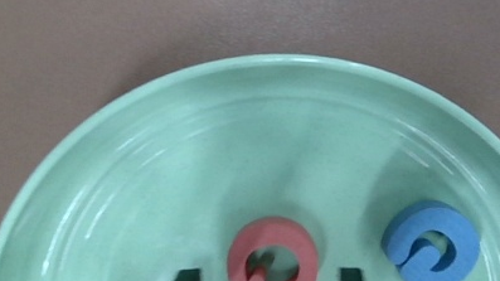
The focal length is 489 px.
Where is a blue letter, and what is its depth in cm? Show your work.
Position in the image: (430, 246)
Endpoints: (397, 270), (468, 220)
Size in the image = √((468 - 397)² + (270 - 220)²) = 87 px
Real size ≈ 3.0 cm
Distance = focal length × real size / size in the image = 489 × 3.0 / 87 = 16.9 cm
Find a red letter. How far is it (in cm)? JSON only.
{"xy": [272, 264], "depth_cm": 17.8}
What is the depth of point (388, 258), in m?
0.18
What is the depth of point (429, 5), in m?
0.17
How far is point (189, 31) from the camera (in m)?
0.17
